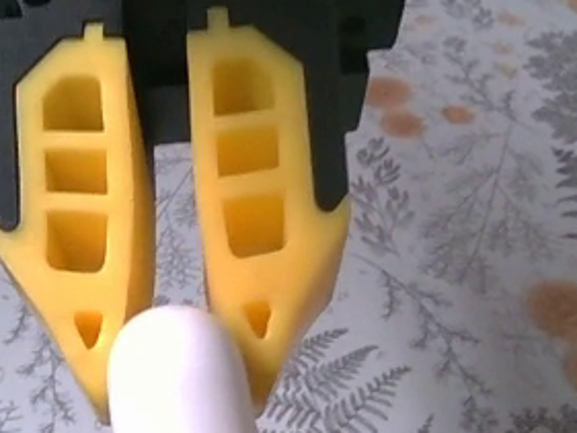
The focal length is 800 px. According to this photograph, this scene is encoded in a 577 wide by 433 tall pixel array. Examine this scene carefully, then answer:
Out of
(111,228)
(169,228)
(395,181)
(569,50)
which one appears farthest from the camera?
(569,50)

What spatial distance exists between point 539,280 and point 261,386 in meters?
0.36

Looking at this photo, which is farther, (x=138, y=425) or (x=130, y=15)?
(x=130, y=15)

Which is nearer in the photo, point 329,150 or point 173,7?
point 329,150

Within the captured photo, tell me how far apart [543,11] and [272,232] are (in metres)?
0.59

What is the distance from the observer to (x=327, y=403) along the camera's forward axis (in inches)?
15.53

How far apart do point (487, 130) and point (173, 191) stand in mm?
212

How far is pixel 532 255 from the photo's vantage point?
470mm

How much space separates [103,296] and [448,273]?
1.153ft

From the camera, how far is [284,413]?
38.8 cm

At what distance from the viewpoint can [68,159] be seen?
0.444 ft

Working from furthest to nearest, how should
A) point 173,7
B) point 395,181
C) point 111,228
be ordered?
point 395,181 → point 173,7 → point 111,228

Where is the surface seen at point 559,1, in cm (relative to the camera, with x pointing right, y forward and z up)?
(21.3, 68.4, 17.2)

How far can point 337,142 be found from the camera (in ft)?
0.45

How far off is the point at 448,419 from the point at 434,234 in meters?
0.13

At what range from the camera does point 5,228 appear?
0.426 ft

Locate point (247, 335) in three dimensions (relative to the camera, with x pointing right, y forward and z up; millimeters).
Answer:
(-7, 128, -19)

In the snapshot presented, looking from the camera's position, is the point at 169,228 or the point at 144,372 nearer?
the point at 144,372

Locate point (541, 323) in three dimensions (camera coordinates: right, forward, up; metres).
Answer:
(0.127, 0.434, -0.055)

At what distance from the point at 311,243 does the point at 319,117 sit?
22 millimetres

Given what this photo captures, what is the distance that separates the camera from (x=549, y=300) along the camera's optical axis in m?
0.45

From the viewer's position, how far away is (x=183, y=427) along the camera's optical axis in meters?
0.11

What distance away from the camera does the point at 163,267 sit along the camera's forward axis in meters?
0.46
